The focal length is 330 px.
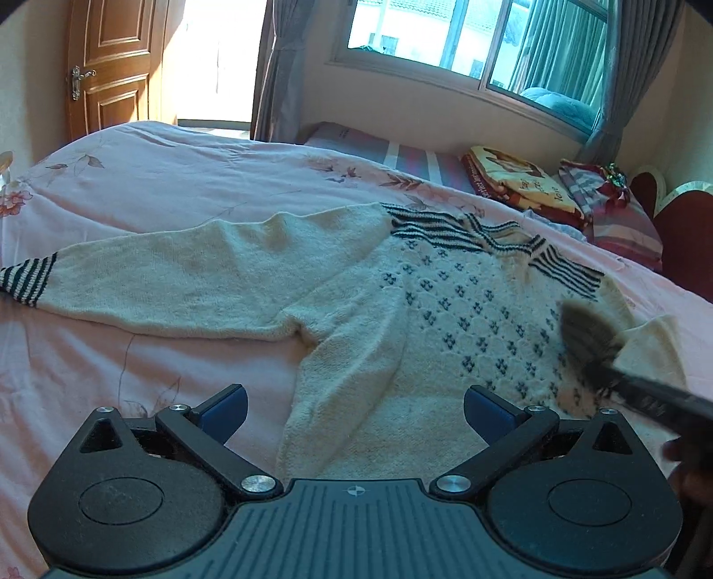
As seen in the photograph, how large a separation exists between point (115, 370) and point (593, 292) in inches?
20.67

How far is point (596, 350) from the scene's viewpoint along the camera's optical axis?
0.817 ft

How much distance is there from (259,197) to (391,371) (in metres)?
0.266

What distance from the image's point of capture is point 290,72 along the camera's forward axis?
4.648 feet

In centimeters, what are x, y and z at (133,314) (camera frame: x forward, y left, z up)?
(22.2, 17.7, -0.3)

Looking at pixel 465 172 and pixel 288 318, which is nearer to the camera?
pixel 288 318

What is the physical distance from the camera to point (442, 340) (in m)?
0.264

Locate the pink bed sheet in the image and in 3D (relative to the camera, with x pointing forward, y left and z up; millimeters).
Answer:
[156, 191], at (340, 250, 149)

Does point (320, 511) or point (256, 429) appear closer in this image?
point (320, 511)

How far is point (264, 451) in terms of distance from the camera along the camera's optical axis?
184 mm

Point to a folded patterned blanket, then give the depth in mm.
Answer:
(521, 182), 1230 mm

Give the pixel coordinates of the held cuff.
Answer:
[588, 329]

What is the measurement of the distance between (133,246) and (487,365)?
34.2 cm

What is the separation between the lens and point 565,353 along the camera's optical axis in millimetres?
276

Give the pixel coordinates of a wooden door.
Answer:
(111, 71)

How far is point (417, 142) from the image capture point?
5.573 feet

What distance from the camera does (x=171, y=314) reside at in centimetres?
23.0

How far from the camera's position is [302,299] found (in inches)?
10.45

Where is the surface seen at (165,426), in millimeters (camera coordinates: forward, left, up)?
(82, 56, -34)

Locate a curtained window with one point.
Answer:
(490, 40)

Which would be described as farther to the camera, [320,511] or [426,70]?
[426,70]

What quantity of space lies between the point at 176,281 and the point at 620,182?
6.104 ft

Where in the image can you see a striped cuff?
[26,280]
